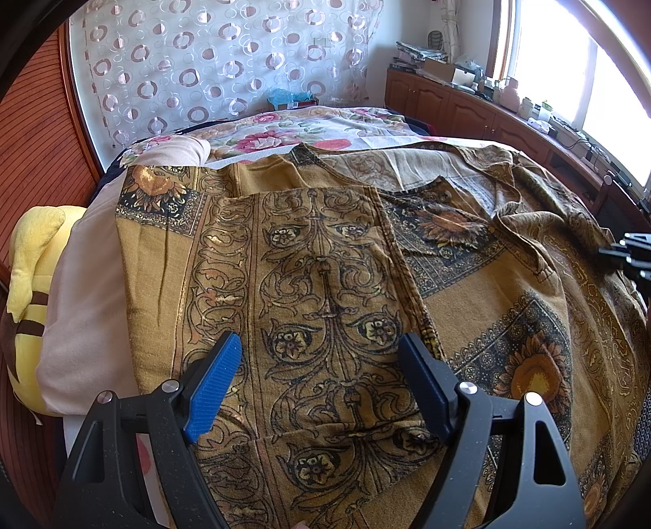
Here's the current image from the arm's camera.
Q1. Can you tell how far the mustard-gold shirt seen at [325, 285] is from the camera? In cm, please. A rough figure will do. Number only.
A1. 14

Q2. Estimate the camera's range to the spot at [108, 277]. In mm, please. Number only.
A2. 112

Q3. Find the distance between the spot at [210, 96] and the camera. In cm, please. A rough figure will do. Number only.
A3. 129

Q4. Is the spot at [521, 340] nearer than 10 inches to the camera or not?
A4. yes

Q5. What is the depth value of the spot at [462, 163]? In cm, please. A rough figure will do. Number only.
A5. 23

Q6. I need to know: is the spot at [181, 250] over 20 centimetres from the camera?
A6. no

